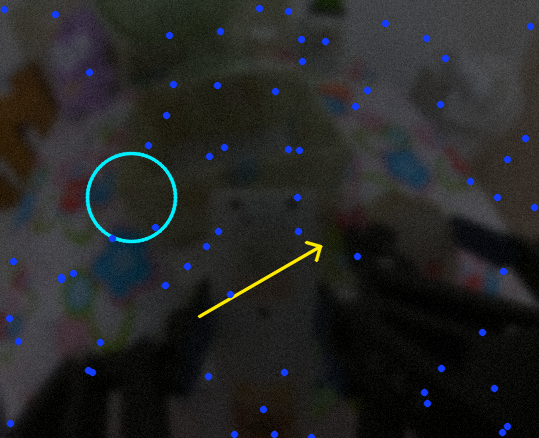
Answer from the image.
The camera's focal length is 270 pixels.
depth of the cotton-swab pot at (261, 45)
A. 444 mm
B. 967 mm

A

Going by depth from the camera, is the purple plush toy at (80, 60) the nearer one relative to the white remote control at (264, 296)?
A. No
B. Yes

A

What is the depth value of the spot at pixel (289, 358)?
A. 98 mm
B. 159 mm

A

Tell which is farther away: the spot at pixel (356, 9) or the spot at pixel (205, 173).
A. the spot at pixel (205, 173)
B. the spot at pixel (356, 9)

B

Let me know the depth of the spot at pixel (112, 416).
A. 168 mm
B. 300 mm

A

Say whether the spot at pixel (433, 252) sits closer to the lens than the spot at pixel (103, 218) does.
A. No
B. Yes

B

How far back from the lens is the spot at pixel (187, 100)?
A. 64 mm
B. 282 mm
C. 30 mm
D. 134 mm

B

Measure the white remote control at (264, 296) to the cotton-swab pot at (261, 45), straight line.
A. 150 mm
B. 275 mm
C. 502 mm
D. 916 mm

C

